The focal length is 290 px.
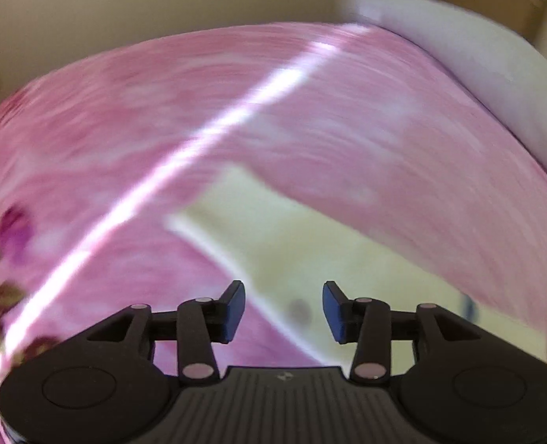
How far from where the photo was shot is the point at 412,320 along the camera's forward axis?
88 mm

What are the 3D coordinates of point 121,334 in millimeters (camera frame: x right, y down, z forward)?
(-50, 36, 82)

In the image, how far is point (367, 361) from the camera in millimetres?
65

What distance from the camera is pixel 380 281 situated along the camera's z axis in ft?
0.722

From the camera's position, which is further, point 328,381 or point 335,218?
point 335,218

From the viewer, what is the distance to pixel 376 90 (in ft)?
1.234

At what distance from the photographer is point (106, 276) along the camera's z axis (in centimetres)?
16.9

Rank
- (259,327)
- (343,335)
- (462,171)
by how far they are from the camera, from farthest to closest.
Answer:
(462,171), (259,327), (343,335)

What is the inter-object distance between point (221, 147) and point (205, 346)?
210mm

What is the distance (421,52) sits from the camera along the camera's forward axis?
47.8 centimetres

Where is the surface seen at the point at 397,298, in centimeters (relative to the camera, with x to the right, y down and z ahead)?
(9.7, 6.0, 21.4)

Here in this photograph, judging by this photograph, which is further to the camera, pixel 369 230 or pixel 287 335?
pixel 369 230

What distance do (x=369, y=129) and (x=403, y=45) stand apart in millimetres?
349

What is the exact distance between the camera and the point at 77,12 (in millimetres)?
554

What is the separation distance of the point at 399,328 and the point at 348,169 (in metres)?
0.212

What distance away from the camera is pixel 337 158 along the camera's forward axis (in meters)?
0.284

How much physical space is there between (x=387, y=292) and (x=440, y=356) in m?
0.164

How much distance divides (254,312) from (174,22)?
885 mm

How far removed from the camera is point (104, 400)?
0.047 meters

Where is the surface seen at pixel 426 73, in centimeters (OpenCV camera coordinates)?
(29.0, -28.5, 45.8)

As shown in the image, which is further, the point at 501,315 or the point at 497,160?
the point at 497,160

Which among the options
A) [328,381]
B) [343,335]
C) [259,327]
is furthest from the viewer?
[259,327]

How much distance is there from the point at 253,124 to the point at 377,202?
5.58 inches
